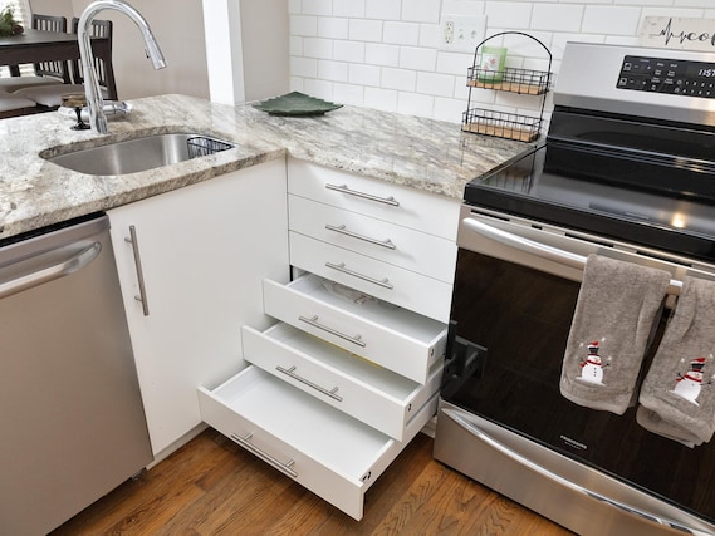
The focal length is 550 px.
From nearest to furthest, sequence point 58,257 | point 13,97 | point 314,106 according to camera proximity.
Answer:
point 58,257
point 314,106
point 13,97

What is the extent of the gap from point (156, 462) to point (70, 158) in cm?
92

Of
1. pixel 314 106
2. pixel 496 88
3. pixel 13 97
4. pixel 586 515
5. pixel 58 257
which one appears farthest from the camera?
pixel 13 97

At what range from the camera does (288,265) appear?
182 centimetres

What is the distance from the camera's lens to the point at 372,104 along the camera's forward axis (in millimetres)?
2097

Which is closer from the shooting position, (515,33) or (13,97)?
(515,33)

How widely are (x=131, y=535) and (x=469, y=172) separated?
126 centimetres

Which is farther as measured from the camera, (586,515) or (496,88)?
(496,88)

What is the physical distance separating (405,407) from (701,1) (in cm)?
126

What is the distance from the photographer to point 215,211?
57.9 inches

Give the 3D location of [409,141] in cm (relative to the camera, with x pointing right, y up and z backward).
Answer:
(16, 39, -168)

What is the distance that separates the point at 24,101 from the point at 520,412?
132 inches

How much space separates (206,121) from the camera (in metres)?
1.85

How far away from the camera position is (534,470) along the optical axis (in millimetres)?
1406

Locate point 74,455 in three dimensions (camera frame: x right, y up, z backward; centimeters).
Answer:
(-67, -44, -129)

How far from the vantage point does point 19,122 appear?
5.62 feet

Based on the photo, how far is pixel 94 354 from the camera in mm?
1255

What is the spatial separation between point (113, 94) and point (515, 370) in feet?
10.6

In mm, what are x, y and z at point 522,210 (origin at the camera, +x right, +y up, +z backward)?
(356, 125, -1201)

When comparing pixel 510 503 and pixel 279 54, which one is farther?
pixel 279 54

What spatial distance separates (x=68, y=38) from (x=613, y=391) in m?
3.62

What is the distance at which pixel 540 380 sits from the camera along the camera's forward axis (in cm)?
130

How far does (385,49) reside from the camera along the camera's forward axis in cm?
199
